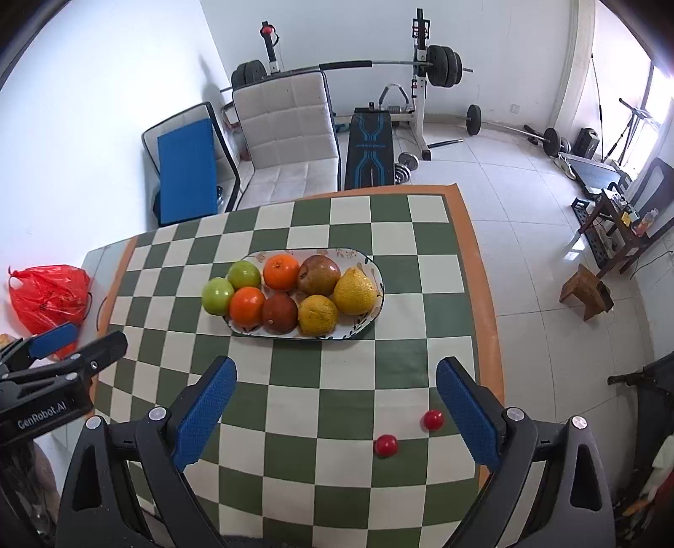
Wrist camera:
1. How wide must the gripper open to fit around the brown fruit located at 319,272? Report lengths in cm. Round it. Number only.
6
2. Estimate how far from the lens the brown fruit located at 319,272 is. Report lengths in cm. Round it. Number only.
37
